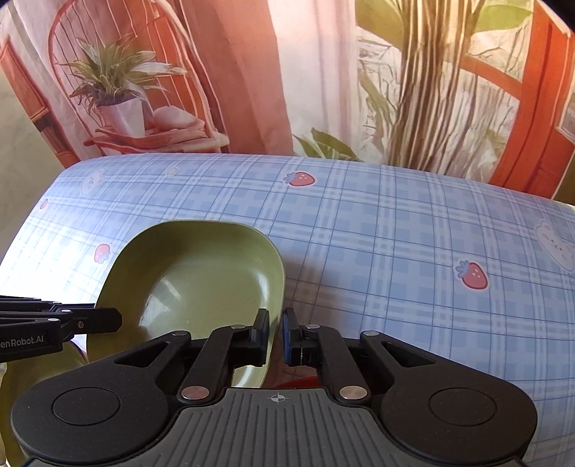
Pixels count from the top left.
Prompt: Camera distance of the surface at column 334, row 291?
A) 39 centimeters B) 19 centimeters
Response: B

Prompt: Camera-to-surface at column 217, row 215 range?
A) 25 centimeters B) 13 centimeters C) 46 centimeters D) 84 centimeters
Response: A

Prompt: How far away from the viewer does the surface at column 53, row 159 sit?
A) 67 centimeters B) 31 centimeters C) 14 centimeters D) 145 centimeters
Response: A

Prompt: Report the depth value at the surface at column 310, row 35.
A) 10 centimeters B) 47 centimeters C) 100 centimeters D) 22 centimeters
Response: D

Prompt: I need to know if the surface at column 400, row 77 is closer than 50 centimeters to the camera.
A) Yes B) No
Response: A

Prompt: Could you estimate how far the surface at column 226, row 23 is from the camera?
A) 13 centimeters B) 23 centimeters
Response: B

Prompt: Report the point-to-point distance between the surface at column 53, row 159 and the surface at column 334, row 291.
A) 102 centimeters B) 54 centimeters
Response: A

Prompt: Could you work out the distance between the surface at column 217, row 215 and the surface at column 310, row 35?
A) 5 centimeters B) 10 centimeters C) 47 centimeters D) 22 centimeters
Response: D

